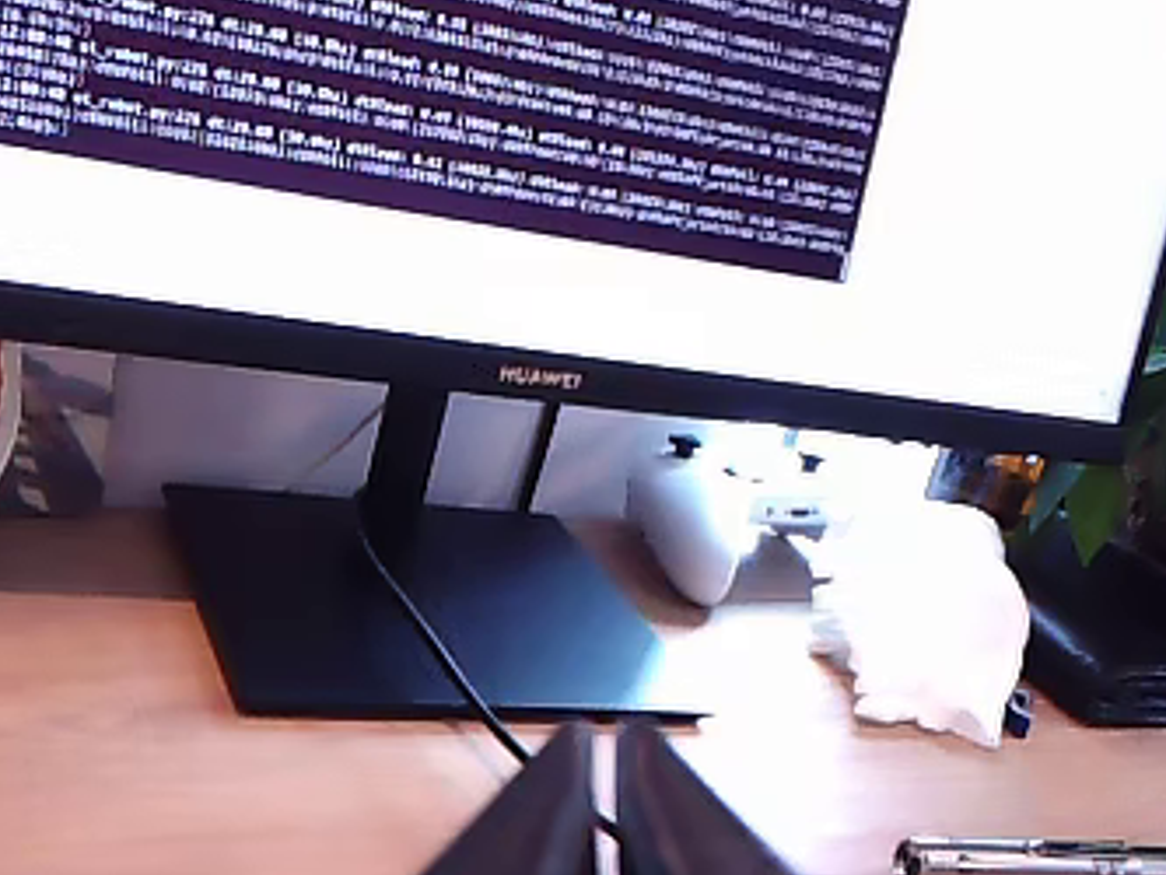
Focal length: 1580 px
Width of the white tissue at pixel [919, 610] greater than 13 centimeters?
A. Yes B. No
B
